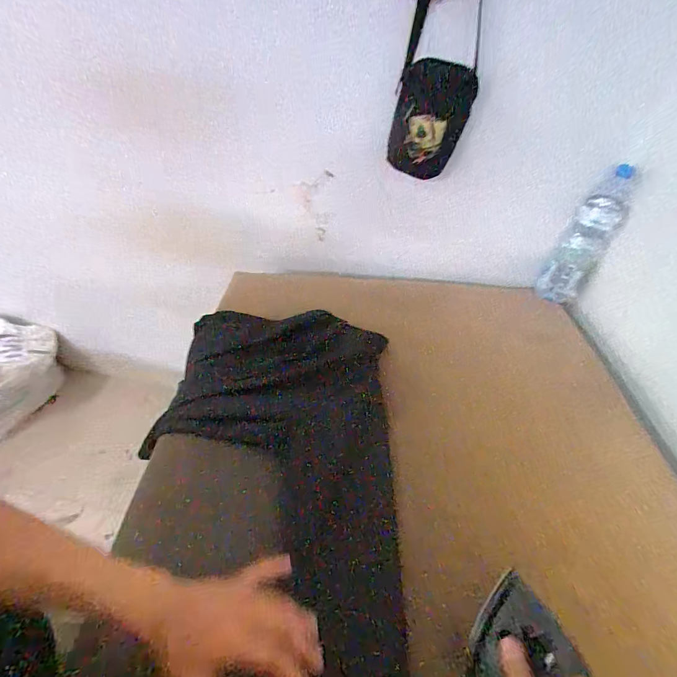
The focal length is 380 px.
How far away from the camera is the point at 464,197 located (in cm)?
92.1

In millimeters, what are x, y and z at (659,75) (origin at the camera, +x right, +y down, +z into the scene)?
(582, -477, 680)

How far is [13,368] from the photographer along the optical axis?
1.483 m

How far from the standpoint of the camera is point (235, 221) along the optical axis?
1.018m

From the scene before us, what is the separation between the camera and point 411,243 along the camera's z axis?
102.8 centimetres

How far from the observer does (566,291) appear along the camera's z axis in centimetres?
93.7

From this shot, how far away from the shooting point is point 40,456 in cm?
145.5

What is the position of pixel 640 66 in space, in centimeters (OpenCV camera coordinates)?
(55.2, -49.8, 68.6)

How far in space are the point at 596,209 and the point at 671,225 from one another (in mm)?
139

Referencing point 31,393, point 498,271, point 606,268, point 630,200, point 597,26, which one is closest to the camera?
point 597,26

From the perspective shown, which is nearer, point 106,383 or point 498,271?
point 498,271

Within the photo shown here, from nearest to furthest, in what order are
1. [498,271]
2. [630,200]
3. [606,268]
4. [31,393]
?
[630,200]
[606,268]
[498,271]
[31,393]

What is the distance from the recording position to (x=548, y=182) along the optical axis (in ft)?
2.820

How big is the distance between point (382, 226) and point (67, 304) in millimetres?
1448

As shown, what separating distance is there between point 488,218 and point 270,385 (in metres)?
0.687

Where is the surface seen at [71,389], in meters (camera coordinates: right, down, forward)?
(-1.130, 0.217, 1.588)

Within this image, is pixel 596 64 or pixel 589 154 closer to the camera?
pixel 596 64

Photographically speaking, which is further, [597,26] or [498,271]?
[498,271]

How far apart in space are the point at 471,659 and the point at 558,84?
0.959 metres

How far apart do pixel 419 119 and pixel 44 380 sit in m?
1.695

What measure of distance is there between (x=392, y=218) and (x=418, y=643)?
86.8 centimetres

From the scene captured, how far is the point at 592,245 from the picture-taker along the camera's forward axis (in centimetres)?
86.8

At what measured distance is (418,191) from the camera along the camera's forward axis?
905mm
